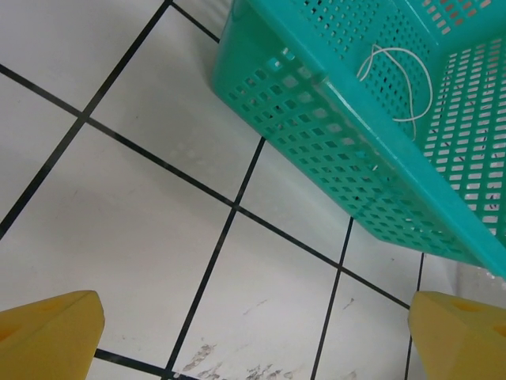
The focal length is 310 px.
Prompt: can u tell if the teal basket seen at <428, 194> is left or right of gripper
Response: Hmm, right.

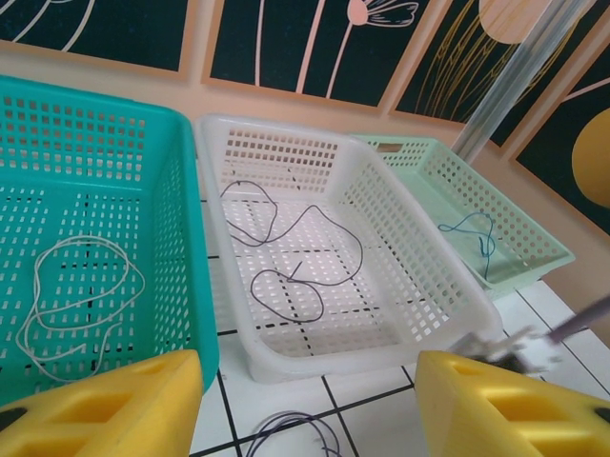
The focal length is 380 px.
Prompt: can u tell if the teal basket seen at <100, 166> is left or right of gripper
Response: Hmm, left.

